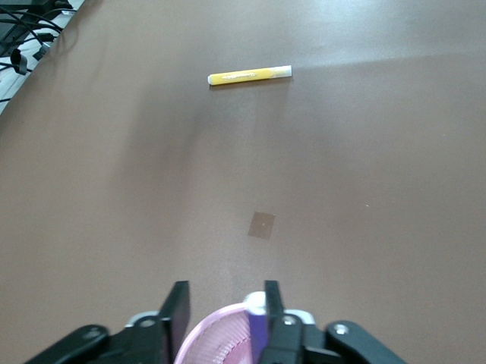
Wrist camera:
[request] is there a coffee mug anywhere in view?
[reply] No, there's no coffee mug in view.
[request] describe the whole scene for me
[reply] The camera looks over a mostly bare, brownish surface with a yellow and white stick-like item lying toward the far side and a small square patch nearer the middle. Black gripper fingers come in at the bottom edge, with a pink mesh item and something purple and white between them. Black cables show in the top left corner.
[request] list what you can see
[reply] A yellow and white stick-like item, a small brown square patch, a pink mesh item, a purple and white object, black gripper fingers and some black cables on a brownish surface.
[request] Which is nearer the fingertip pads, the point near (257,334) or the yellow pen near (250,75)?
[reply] point near (257,334)
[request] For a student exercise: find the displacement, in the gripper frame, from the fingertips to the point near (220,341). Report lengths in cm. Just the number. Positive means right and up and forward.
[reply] (-0.6, -4.4, +2.6)
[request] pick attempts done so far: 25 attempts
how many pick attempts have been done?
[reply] 25 attempts
